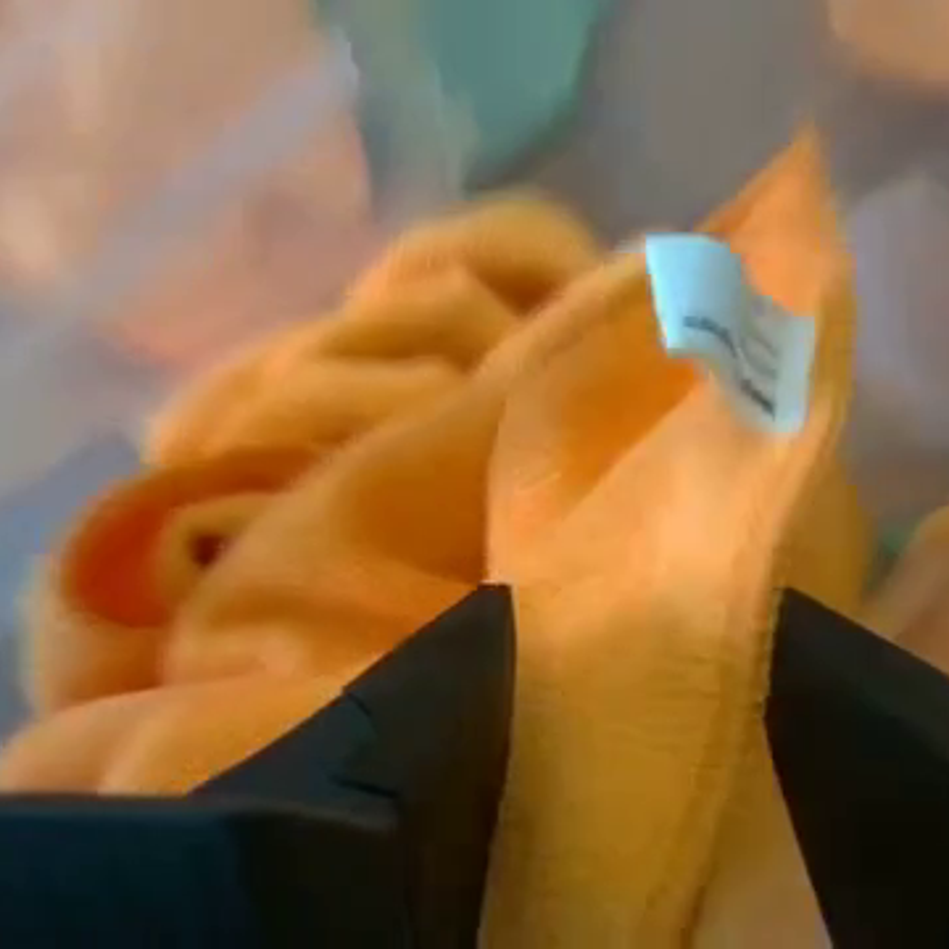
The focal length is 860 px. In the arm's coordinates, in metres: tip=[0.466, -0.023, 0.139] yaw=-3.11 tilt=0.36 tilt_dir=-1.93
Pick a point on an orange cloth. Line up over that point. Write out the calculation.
Orange cloth: at (460, 438)
Going straight down, the gripper lands at: (646, 630)
Offset right in the image ≈ -0.023 m
Offset up in the image ≈ 0.027 m
Image right, in the arm's axes = (cos(yaw), sin(yaw)) = (cos(-3.11), sin(-3.11)) = (-1.000, -0.032)
Image up, in the arm's axes = (-sin(yaw), cos(yaw)) = (0.032, -1.000)
Move = offset right × image right + offset up × image up = -0.023 × (-1.000, -0.032) + 0.027 × (0.032, -1.000) = (0.024, -0.026) m
New position = tip + move = (0.466, -0.023) + (0.024, -0.026) = (0.490, -0.049) m
Length of the move = √(0.024² + (-0.026)²) = 0.035 m
Lined up to begin with (within 0.02 m)? 0.035 ≥ 0.02, so no
